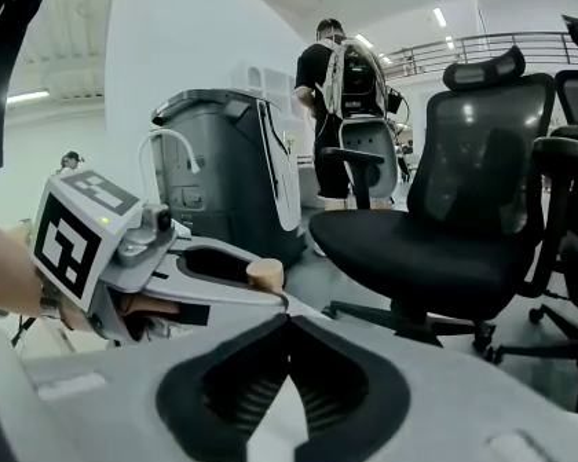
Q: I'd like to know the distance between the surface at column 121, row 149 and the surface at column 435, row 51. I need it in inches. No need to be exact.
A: approximately 321 in
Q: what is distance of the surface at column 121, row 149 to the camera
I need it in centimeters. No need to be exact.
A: approximately 98 cm
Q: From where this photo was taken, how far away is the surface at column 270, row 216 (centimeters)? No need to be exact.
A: approximately 123 cm
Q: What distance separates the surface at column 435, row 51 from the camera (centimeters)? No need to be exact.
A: approximately 416 cm
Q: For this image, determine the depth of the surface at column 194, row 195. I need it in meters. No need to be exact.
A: approximately 1.08 m
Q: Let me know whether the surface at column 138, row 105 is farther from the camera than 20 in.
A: yes
